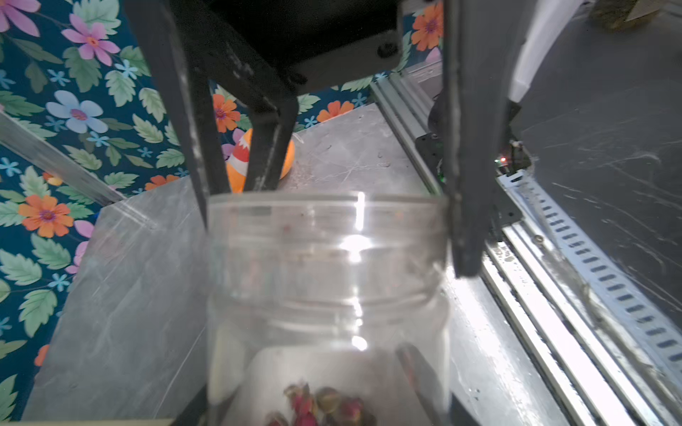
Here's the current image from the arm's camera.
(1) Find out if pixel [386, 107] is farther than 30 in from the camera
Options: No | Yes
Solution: No
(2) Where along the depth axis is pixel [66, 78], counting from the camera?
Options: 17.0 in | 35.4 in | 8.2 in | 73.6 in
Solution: 17.0 in
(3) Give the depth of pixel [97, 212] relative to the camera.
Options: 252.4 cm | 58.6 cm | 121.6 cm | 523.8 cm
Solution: 58.6 cm
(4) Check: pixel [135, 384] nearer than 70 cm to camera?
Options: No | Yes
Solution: Yes
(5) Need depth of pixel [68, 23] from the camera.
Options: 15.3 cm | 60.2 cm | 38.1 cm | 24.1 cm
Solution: 38.1 cm
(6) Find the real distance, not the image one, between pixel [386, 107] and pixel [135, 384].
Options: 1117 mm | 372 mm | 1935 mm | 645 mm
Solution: 645 mm
